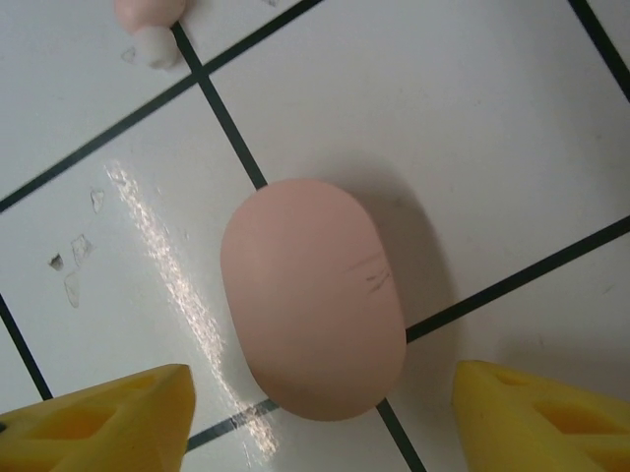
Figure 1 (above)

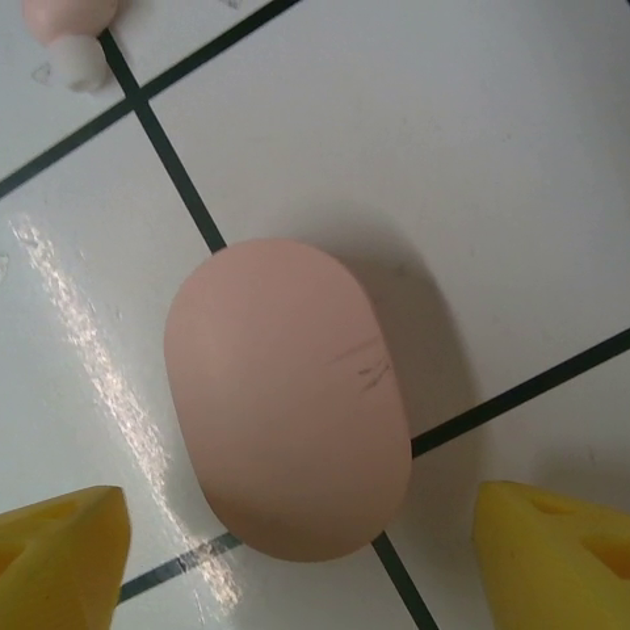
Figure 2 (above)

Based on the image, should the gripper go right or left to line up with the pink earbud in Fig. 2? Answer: left
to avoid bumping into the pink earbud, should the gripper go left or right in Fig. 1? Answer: right
